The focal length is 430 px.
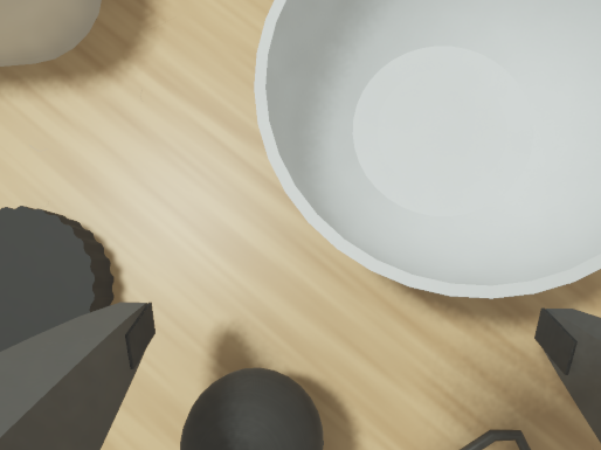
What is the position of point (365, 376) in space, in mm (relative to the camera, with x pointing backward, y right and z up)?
(-140, 21, -50)

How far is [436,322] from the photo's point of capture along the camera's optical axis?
5.54 inches

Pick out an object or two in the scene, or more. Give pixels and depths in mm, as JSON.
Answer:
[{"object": "cap", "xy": [16, 281], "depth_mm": 145}, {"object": "ball", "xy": [251, 445], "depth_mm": 103}, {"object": "bowl", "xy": [477, 113], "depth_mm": 146}]

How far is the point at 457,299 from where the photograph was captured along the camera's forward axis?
0.463 feet

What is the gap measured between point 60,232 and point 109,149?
0.116 feet

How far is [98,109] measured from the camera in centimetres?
16.5

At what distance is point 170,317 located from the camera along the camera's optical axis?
15.0 centimetres

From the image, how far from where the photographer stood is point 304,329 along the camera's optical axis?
0.145 meters

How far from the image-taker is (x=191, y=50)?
16.5cm

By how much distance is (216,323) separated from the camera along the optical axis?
14.8 centimetres

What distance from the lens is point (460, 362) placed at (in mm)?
138

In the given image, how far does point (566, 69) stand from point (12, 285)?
19.1cm

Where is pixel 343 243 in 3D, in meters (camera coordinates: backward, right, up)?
(-0.106, 0.011, -0.005)

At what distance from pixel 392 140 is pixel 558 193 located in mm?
54

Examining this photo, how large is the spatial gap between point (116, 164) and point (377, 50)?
0.101 meters
